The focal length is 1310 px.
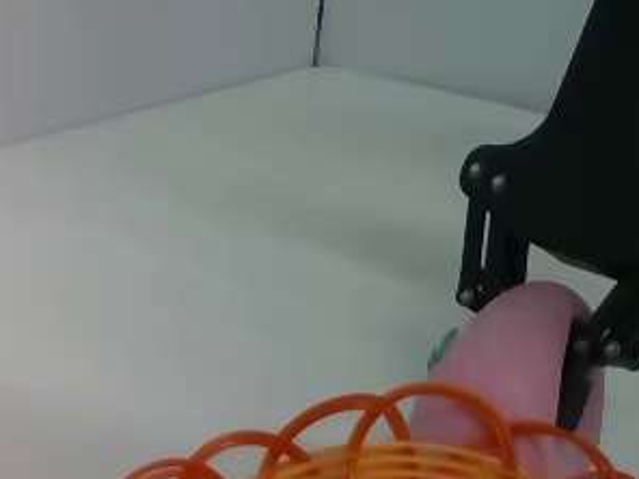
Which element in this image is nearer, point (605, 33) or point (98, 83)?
point (605, 33)

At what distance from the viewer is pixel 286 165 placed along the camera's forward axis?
2.582 ft

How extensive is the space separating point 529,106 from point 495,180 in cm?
62.0

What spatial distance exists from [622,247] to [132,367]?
21.8cm

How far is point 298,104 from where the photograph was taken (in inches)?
36.39

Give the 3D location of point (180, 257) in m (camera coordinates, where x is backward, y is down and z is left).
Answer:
(-0.629, 0.009, 0.065)

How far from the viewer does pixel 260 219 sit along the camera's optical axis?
690 mm

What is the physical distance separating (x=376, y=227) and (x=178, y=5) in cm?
25.5

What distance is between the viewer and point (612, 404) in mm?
526

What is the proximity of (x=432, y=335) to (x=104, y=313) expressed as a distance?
139mm

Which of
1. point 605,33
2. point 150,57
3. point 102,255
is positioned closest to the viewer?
point 605,33

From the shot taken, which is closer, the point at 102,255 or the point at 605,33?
the point at 605,33

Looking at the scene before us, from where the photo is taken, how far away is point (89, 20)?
79.2 cm

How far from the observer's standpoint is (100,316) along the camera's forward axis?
0.56 metres

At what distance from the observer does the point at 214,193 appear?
725mm

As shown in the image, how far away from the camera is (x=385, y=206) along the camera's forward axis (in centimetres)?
73.1

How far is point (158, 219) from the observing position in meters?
0.67

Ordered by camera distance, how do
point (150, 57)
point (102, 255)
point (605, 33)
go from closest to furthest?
point (605, 33)
point (102, 255)
point (150, 57)

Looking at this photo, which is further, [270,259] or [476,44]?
[476,44]

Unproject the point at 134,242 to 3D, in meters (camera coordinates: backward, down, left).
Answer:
(-0.641, 0.001, 0.088)

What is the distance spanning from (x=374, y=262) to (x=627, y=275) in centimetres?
27.6

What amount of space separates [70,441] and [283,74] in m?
0.59

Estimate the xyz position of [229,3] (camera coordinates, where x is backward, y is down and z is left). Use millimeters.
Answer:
(-924, -165, 62)
